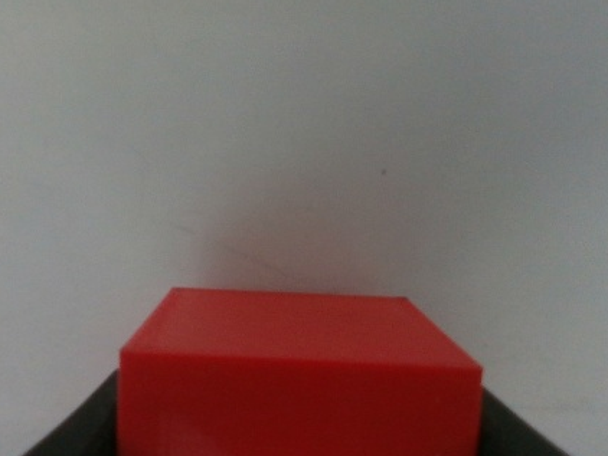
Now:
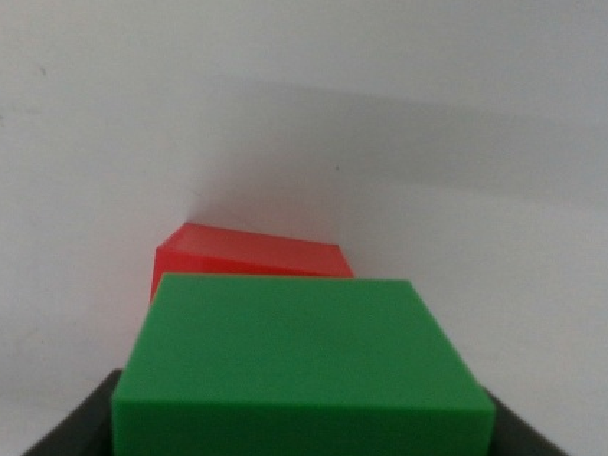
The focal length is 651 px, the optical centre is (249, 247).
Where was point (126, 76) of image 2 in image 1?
[68, 73]
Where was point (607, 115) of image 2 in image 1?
out of view
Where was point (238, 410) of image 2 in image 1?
moved
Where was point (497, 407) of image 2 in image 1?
on the gripper
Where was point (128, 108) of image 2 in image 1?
[77, 119]
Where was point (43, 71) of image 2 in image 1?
out of view
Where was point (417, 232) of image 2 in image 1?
[511, 255]
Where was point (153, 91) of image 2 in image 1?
[111, 90]
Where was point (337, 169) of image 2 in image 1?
[390, 176]
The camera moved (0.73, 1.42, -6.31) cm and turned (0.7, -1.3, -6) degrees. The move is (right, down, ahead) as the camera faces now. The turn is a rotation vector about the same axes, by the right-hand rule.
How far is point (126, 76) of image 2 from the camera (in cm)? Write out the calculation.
In image 1: (68, 73)
Lens distortion: small
Corrected for the turn = (68, 73) rotated by (-0.7, 1.3, 6) degrees = (103, 65)
Disparity in x = 103 - 126 = -23 px
Pixels from centre = 103 - 249 = -146 px
Depth = (focal length · move right - pixels from centre · move ahead) / disparity = (651 · 0.73 - (-146) · (-6.31)) / (-23) = (475.23 - 921.26) / (-23) = -446.03 / (-23) = 19.4 cm
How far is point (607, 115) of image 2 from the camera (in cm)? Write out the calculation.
In image 1: out of view, so can't triangulate
Depth by eye ≈ 19.6 cm
